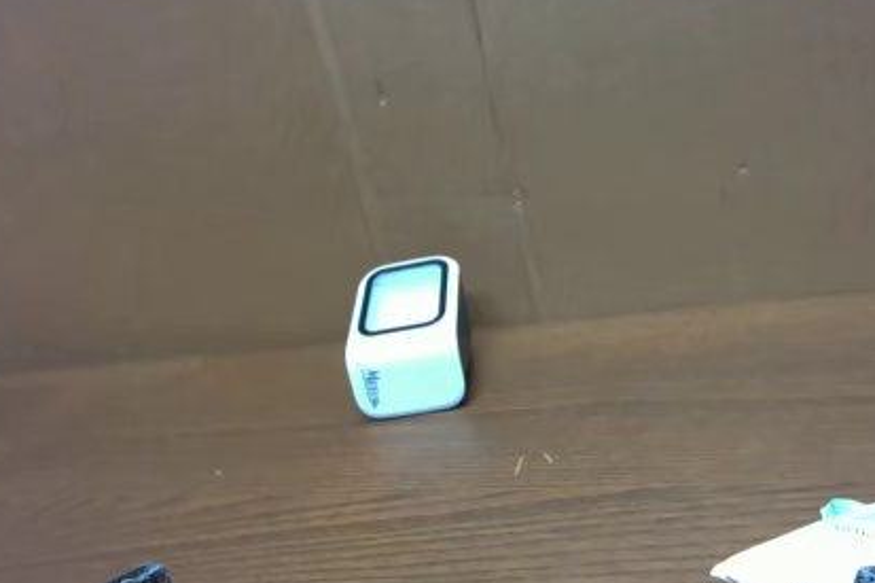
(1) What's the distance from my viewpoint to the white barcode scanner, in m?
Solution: 0.52
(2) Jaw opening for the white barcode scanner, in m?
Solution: 0.09
